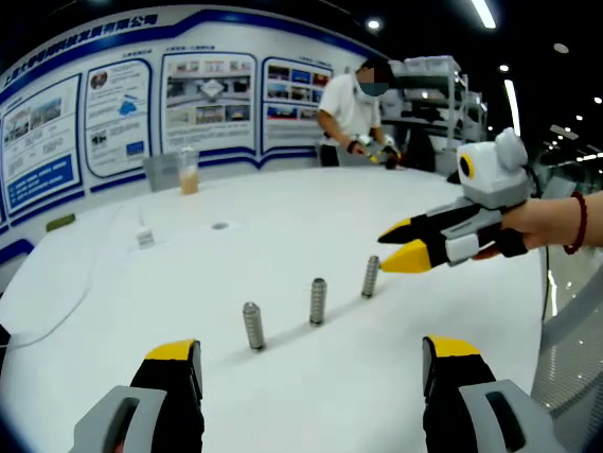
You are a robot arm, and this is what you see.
The surface at (343, 220) is how far from the camera, in mm?
=> ~528 mm
which of the cup at (185, 172) and the springs at (254, 324) does the camera see from farther away
=> The cup
How far back from the lens is the surface at (433, 132), in mm?
=> ~2910 mm
Measure the springs at (254, 324) to the cup at (185, 172), straight line. In mm, please.
=> ~729 mm
